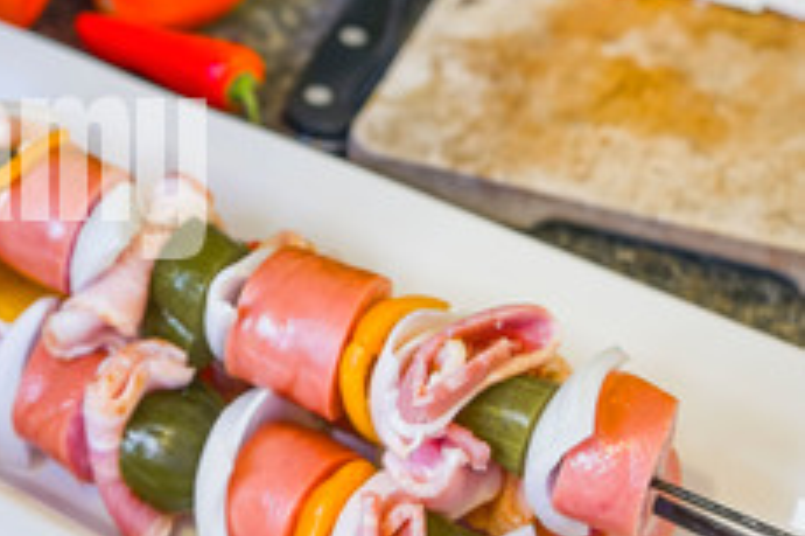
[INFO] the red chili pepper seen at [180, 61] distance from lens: 790 mm
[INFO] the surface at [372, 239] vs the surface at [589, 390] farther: The surface at [372, 239]
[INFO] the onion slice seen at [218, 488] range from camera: 602 mm
